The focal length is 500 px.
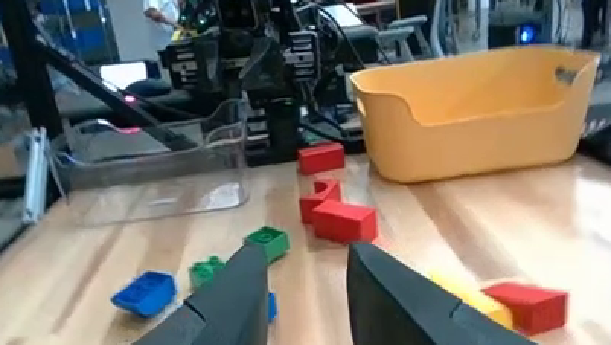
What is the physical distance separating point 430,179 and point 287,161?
236 mm

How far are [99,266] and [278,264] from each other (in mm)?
197

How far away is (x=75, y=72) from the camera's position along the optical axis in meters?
0.70

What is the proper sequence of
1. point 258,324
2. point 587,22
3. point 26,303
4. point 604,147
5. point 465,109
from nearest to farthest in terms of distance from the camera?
point 258,324 → point 26,303 → point 604,147 → point 465,109 → point 587,22

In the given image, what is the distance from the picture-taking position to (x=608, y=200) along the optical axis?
528 mm

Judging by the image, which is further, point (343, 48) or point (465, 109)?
point (343, 48)

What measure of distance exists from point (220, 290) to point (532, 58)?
2.435 feet

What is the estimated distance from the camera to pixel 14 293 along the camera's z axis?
471mm

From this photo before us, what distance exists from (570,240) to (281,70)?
343 millimetres

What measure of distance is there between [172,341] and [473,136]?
0.58 meters

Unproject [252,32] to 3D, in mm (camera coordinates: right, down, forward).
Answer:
(-65, -166, 587)

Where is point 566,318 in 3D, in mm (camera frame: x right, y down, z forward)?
(179, 101, 358)

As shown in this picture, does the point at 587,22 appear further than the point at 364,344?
Yes

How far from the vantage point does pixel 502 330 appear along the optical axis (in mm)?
68

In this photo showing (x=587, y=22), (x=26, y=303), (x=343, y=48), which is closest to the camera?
(x=26, y=303)

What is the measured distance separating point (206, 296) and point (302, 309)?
0.34 m

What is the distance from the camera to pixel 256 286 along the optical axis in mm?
82

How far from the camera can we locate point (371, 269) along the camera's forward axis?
0.09 m

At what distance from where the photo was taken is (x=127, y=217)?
63.1 cm

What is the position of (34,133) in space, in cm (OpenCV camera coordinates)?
(-40.3, -5.8, 69.6)

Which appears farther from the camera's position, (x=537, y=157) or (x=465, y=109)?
(x=465, y=109)

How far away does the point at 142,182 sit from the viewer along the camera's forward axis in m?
0.67

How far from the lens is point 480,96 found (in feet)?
2.45
